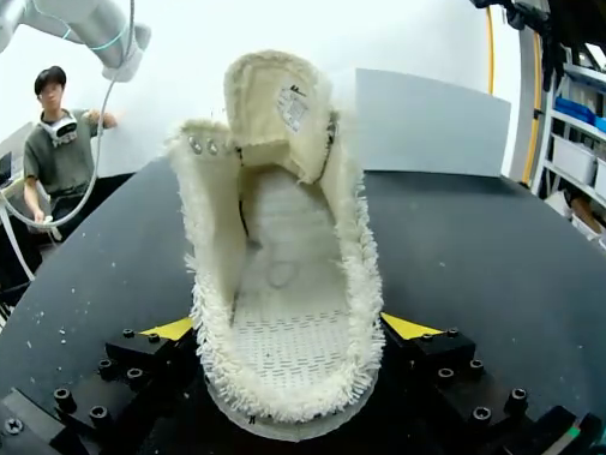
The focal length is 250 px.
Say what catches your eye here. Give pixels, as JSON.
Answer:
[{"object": "shoe", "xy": [286, 306]}]

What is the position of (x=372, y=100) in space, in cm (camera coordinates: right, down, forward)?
(9.0, -16.3, 28.9)

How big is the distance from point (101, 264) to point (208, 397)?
159mm

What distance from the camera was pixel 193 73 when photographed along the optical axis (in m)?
1.128

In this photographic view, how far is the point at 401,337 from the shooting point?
0.270 ft

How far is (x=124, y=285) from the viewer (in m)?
0.148

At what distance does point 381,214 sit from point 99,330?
247 mm

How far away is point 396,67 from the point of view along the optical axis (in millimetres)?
1251

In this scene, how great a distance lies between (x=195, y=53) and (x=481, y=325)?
1.563 metres

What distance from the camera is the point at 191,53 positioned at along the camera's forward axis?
3.490 ft

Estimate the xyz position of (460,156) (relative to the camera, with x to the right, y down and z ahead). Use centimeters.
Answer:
(24.7, -11.1, 33.2)

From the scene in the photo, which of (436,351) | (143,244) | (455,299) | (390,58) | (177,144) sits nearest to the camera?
(436,351)

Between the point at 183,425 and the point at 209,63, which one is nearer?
the point at 183,425

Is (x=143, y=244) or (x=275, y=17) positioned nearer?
(x=143, y=244)

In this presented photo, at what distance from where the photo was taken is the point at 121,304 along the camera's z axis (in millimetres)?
132

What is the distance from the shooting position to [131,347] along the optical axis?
61 mm

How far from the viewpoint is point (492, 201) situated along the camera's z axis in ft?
0.859

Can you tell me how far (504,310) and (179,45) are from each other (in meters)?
1.622
